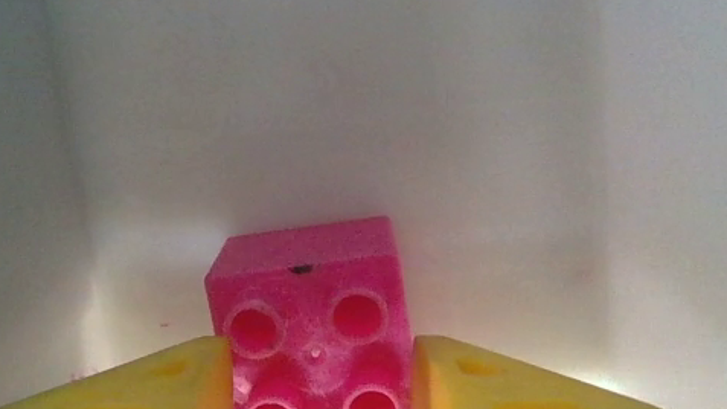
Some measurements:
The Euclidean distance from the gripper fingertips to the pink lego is 0.006 meters.
